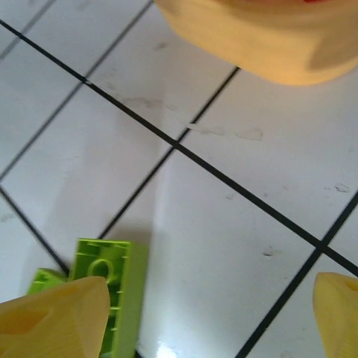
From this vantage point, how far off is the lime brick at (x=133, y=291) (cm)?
Roughly 14.8 cm
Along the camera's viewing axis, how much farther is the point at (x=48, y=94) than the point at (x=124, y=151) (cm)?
Roughly 4.3 cm
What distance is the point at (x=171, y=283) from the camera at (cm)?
Roughly 15.6 cm
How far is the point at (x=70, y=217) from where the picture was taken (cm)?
Roughly 19.2 cm
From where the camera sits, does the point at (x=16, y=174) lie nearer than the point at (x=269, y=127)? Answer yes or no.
No
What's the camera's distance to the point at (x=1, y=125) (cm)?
Roughly 24.5 cm
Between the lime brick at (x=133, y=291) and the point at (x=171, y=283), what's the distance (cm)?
Roughly 2.0 cm
